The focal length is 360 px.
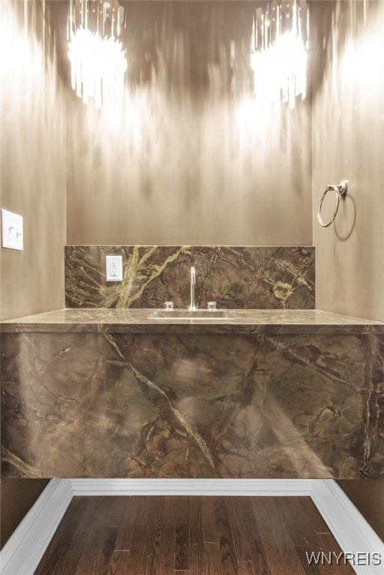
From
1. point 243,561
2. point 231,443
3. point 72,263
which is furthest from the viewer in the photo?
point 72,263

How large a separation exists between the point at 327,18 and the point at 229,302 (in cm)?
131

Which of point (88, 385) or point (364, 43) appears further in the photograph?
point (364, 43)

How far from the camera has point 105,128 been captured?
5.51 feet

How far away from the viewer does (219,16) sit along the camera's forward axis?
167 cm

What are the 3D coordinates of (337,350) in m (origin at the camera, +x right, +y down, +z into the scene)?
(0.43, 0.19, 1.07)

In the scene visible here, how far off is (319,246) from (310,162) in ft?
1.33

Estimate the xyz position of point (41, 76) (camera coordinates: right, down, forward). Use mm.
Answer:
(-599, -841, 1447)

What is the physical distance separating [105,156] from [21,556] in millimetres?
1572

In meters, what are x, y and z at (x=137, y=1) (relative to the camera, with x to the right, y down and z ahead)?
(-0.25, -1.32, 1.67)

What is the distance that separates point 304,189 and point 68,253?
1.13m

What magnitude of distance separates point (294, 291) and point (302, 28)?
3.44 ft

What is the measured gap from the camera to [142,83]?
1.68 meters

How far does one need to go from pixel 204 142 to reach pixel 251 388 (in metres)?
1.16

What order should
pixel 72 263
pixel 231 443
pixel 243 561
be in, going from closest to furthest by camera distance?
pixel 231 443 < pixel 243 561 < pixel 72 263

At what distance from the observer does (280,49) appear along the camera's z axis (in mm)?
1415

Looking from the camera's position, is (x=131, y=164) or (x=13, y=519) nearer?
(x=13, y=519)

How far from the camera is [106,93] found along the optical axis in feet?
4.76

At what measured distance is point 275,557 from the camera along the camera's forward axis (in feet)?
4.17

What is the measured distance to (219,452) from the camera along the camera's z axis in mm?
1057

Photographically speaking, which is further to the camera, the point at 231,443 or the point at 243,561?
the point at 243,561

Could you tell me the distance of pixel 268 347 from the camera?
1060 millimetres

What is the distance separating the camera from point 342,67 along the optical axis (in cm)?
145
